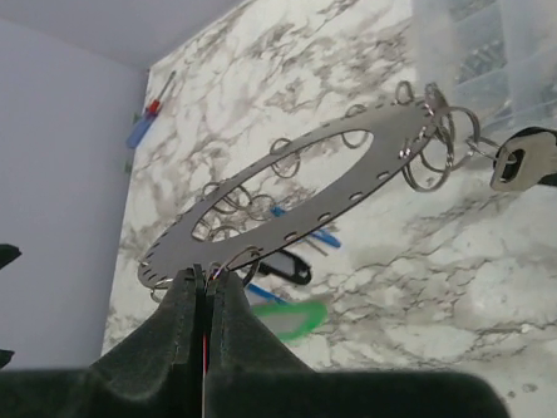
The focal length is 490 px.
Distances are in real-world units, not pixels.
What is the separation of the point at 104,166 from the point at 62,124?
0.366 feet

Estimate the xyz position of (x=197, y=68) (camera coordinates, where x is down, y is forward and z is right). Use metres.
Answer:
(-0.228, 0.791, -0.132)

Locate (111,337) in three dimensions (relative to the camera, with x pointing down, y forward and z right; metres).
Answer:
(0.228, 0.850, -0.299)

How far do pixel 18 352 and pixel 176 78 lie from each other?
56.3 cm

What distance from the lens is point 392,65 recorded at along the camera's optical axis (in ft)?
1.550

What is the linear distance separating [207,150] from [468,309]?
448mm

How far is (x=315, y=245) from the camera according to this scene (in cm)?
50.3

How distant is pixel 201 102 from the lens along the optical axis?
75.5cm

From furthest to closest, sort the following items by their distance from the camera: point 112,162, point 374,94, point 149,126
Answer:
point 112,162 > point 149,126 > point 374,94

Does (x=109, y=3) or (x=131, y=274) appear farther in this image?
(x=131, y=274)

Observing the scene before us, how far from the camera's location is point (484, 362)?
35.1cm

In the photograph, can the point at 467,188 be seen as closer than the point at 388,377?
No

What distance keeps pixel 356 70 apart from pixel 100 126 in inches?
24.22

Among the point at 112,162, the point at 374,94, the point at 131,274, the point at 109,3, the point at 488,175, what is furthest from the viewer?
the point at 112,162

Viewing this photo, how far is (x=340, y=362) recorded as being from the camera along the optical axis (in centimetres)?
44.7

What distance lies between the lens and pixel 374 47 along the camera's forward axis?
1.626 ft

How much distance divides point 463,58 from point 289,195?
9.02 inches

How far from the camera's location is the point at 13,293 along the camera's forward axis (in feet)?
2.732

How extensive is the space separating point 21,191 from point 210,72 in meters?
0.412

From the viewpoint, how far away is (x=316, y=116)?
1.776 feet

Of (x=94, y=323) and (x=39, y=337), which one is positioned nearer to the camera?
(x=39, y=337)

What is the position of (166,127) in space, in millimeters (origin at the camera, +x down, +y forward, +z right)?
(-141, 838, -195)

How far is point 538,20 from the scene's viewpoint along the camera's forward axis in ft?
1.187
